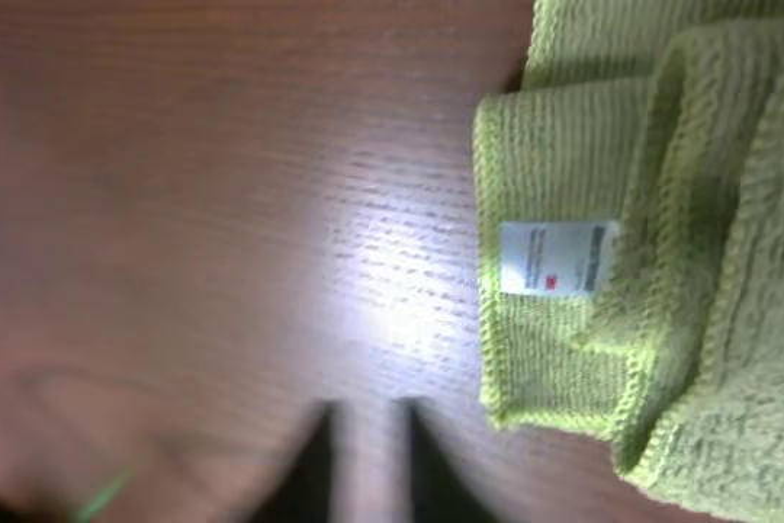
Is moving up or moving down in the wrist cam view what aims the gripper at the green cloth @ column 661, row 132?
Up.
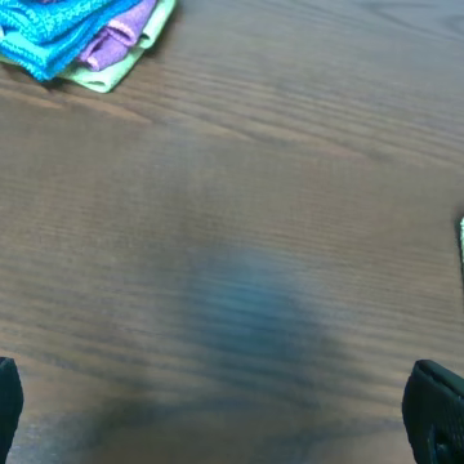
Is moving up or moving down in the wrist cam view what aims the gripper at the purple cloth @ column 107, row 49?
Up.
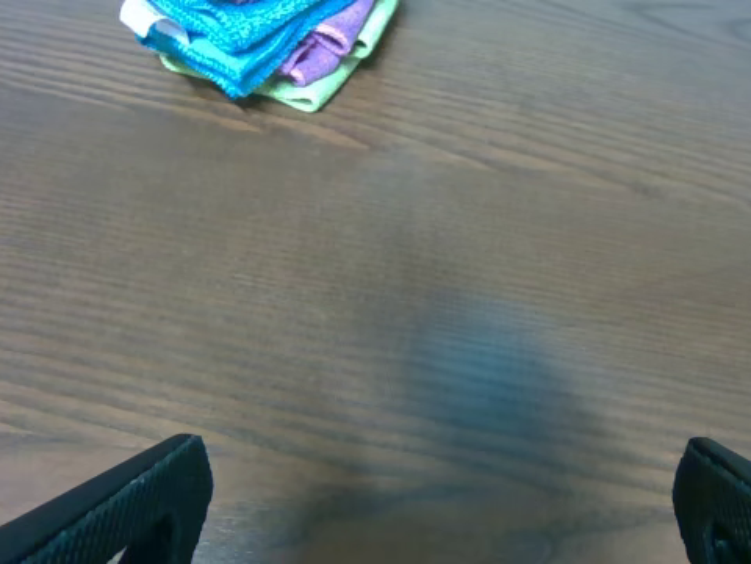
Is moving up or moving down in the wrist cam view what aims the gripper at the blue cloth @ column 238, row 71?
Up.
